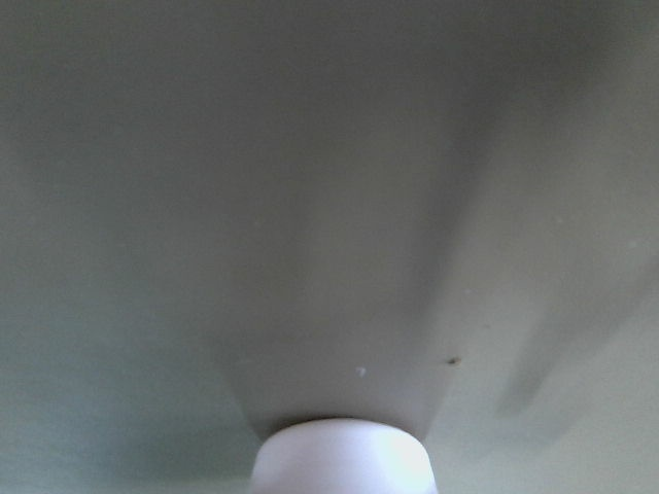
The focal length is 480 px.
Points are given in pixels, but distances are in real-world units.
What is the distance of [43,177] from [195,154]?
0.089 feet

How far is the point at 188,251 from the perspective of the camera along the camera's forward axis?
93 mm

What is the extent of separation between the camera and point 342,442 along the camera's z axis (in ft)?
0.448

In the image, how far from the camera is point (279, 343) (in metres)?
0.117

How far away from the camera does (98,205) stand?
8.5 cm

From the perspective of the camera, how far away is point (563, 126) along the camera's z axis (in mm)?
72

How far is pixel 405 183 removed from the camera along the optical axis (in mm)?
80

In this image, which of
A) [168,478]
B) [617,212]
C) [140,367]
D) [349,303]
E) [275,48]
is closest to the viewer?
[275,48]

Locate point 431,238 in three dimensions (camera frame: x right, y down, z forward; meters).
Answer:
(0.019, -0.001, 0.090)

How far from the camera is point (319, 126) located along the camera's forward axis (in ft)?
0.237

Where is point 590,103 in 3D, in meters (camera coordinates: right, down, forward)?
(0.038, -0.021, 0.069)

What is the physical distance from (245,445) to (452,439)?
0.071 meters

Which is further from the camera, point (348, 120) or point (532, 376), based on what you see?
point (532, 376)

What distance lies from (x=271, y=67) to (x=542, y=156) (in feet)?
0.146

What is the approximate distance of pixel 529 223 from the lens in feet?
0.284

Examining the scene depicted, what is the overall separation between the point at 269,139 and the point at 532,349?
85 millimetres

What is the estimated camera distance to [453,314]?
107 mm

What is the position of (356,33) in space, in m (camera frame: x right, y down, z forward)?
(0.003, -0.028, 0.062)

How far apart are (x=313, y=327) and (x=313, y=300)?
11 mm

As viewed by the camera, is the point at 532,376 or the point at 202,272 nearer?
the point at 202,272

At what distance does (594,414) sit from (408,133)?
0.394ft

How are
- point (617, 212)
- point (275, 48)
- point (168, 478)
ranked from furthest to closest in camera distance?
point (168, 478), point (617, 212), point (275, 48)

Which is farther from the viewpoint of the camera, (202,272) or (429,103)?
(202,272)
